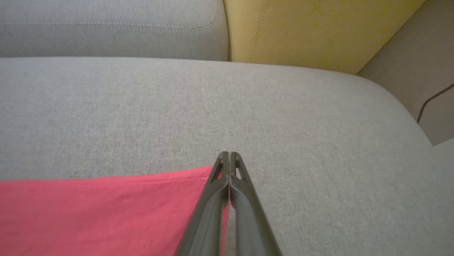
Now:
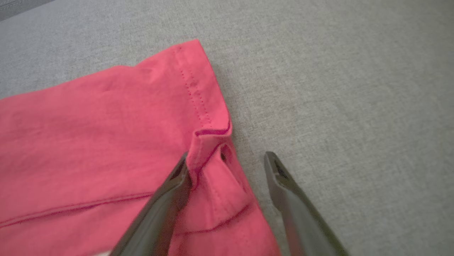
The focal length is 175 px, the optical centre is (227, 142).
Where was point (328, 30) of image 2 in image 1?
[333, 232]
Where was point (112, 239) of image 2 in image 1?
out of view
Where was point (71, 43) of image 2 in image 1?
[90, 173]
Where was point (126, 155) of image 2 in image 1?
out of view
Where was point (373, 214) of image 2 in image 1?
out of view
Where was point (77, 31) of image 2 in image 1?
[100, 157]
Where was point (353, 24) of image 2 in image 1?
[354, 226]
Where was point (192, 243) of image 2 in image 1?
out of view
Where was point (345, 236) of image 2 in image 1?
out of view
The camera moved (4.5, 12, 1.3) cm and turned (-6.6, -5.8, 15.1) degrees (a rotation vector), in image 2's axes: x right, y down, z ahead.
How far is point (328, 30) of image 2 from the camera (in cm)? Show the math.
Match in image 1: (333, 232)
Lens distortion: small
Corrected for the turn = (333, 232) rotated by (6.6, 5.8, -15.1) degrees = (372, 180)
Parallax in y = 180 − 30 = 150 px
Pixels from centre = 180 − 142 = 38 px
Depth = (focal length × move down − pixels from centre × move ahead) ÷ parallax = (175 × 12 − 38 × 1.3) ÷ 150 = (2100 − 49.4) ÷ 150 = 2050.6 ÷ 150 = 13.7 cm
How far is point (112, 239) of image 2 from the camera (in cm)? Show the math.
Match in image 1: out of view, so can't triangulate
Estimated depth ≈ 8.6 cm
